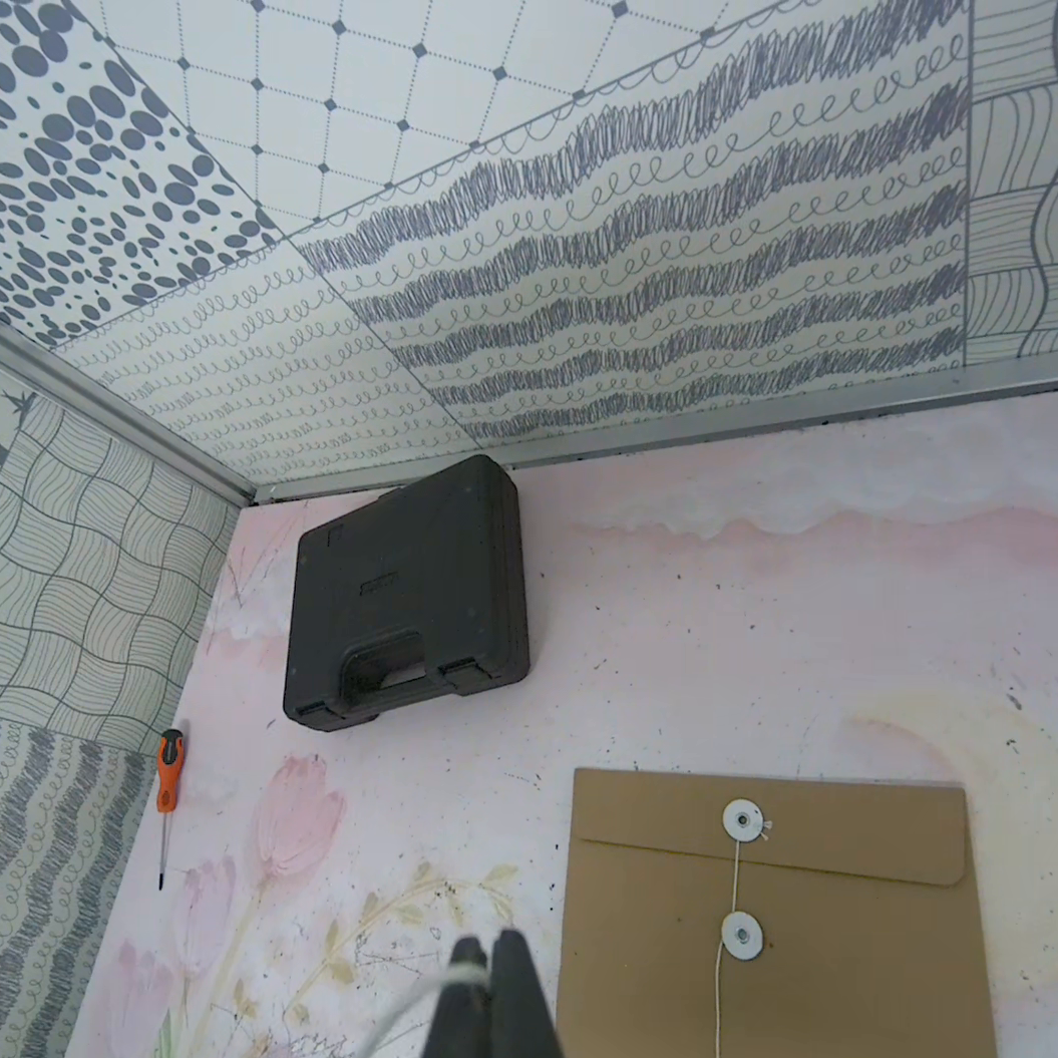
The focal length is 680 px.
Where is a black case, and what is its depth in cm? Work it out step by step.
Position in the image: (411, 599)
Opposite edges: (374, 501), (426, 698)
Apparent span = √((426 - 374)² + (698 - 501)²) = 204 px
True span ≈ 18.6 cm
Distance from the camera = focal length × true span / apparent span = 680 × 18.6 / 204 = 62.0 cm
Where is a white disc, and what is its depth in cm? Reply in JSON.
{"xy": [739, 925], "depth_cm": 40.7}
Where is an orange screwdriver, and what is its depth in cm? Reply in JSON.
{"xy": [170, 758], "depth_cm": 75.5}
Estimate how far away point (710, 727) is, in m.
0.465
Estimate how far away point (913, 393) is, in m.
0.483
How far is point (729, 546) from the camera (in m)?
0.504
